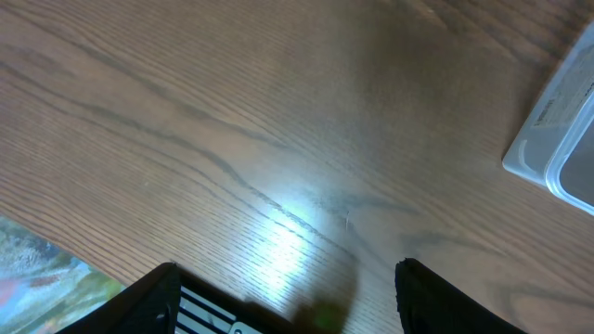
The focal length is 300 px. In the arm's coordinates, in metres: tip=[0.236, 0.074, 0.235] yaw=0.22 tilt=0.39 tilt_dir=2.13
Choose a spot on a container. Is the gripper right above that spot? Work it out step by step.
Container: pixel (549, 157)
Going straight down, the gripper lands at: (327, 178)
Error right in the image ≈ 0.169 m
Error up in the image ≈ 0.032 m
Image right, in the arm's axes = (cos(yaw), sin(yaw)) = (cos(0.22), sin(0.22)) = (0.976, 0.218)
Image up, in the arm's axes = (-sin(yaw), cos(yaw)) = (-0.218, 0.976)
Move = error right × image right + error up × image up = 0.169 × (0.976, 0.218) + 0.032 × (-0.218, 0.976) = (0.158, 0.068) m
Goal = tip + move = (0.236, 0.074) + (0.158, 0.068) = (0.394, 0.142) m
Distance to move = √(0.158² + 0.068²) = 0.172 m
Lined up (within 0.02 m)? 0.172 ≥ 0.02, so no
